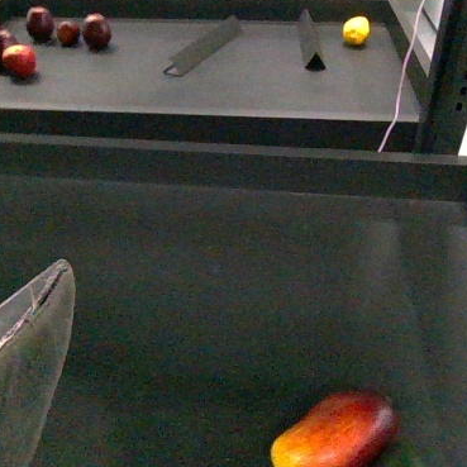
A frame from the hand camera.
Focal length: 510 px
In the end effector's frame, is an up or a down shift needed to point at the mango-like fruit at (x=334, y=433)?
down

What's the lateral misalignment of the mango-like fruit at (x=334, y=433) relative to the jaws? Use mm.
right 75 millimetres

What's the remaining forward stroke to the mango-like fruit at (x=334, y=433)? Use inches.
7.4 inches

